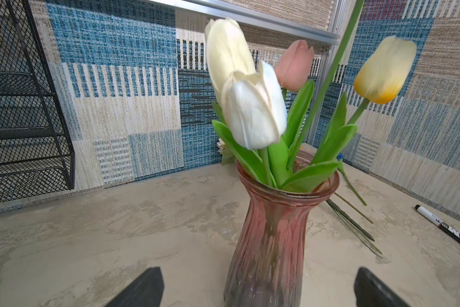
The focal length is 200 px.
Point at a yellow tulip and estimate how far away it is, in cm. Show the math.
Position in the image: (380, 78)
Endpoints: (368, 58), (405, 79)
Apparent span = √((405 - 368)² + (79 - 58)²) = 43 px
True span ≈ 2.9 cm
Distance from the camera = focal length · true span / apparent span = 200 · 2.9 / 43 = 13.5 cm
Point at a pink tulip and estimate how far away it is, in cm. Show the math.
Position in the image: (295, 64)
Endpoints: (282, 56), (308, 74)
Apparent span = √((308 - 282)² + (74 - 56)²) = 32 px
True span ≈ 2.9 cm
Distance from the camera = focal length · true span / apparent span = 200 · 2.9 / 32 = 18.1 cm
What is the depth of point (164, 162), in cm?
55.1
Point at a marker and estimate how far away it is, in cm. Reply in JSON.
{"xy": [424, 212], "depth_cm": 51.9}
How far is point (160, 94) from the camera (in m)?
0.484
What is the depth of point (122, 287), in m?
0.284
